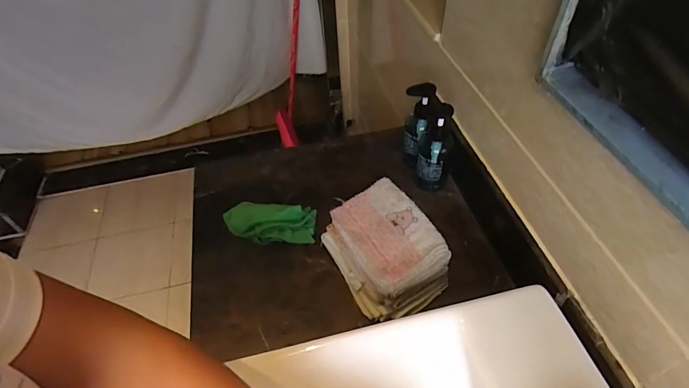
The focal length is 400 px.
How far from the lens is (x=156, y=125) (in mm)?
1465

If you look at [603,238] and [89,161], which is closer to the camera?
[603,238]

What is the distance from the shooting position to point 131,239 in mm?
1594

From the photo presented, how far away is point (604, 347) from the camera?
1.517 ft

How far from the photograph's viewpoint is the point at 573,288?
0.506 m

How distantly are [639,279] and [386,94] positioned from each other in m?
1.275

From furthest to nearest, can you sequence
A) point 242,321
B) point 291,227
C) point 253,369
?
1. point 291,227
2. point 242,321
3. point 253,369

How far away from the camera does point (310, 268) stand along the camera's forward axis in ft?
2.157

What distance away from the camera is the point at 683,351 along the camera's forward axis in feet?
1.224

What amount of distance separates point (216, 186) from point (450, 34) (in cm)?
53.0

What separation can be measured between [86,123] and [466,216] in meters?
1.334

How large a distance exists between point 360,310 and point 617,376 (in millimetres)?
328

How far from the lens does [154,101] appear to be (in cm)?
142.9

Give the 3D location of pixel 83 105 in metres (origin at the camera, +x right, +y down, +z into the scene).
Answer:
(-0.893, -0.302, 1.353)

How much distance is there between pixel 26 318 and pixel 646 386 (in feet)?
1.858

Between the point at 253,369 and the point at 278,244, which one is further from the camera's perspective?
the point at 278,244

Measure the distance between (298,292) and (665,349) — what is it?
45.6 cm

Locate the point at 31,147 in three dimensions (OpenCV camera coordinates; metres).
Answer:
(-1.167, -0.171, 1.472)

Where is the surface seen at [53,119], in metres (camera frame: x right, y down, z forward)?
(-0.999, -0.256, 1.355)

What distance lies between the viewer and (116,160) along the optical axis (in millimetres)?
1826

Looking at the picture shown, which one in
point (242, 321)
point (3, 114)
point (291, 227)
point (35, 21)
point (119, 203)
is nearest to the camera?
point (242, 321)

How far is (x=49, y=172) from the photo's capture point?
1.772 meters

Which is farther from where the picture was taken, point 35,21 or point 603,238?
point 35,21
